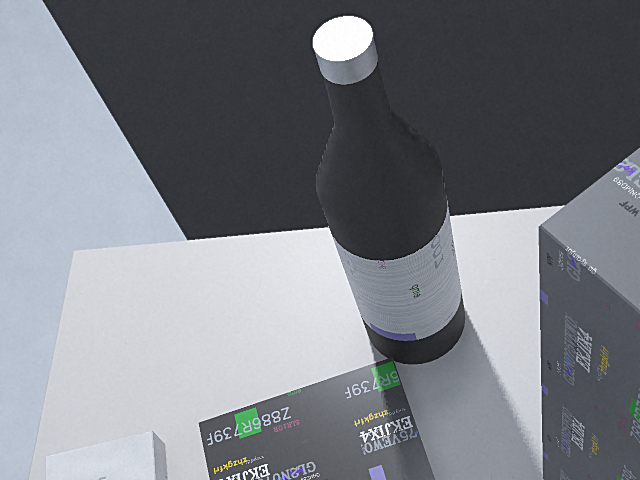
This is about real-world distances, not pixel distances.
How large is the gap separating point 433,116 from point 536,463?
416 millimetres

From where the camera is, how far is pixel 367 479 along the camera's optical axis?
63.8 centimetres

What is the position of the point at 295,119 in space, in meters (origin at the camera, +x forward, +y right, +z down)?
(0.947, -0.025, -0.123)

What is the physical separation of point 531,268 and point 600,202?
35.0 cm

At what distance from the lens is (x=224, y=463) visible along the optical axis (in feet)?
2.18

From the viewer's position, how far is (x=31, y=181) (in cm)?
201.6

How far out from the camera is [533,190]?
104.1 centimetres

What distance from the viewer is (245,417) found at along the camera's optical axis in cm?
68.1

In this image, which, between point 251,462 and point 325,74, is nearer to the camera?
point 325,74

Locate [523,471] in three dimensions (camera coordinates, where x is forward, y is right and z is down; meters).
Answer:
(0.628, 0.138, 0.157)

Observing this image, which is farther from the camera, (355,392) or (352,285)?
(355,392)

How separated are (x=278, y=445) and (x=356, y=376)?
7.5 centimetres

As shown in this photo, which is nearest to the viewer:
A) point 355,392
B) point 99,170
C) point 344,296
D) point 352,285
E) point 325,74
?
point 325,74

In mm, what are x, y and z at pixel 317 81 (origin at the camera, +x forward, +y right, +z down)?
(899, -2, -153)

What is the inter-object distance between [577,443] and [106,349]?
0.40m

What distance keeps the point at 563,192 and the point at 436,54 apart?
27.1 centimetres

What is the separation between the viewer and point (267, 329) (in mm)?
728

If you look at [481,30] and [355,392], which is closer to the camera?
[355,392]

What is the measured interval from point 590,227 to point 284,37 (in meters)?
0.54

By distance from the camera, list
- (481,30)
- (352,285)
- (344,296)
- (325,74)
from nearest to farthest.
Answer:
(325,74) → (352,285) → (344,296) → (481,30)

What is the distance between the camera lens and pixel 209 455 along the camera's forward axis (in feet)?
2.20

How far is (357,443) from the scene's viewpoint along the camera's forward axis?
653mm

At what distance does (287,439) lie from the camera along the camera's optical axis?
665 mm
